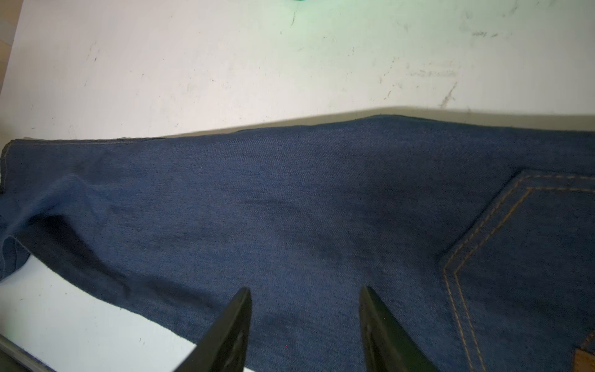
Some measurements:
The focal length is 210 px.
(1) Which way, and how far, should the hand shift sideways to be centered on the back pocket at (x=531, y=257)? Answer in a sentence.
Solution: My estimate is 13.3 centimetres to the right.
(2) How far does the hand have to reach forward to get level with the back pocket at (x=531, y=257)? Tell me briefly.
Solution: 2.6 centimetres more.
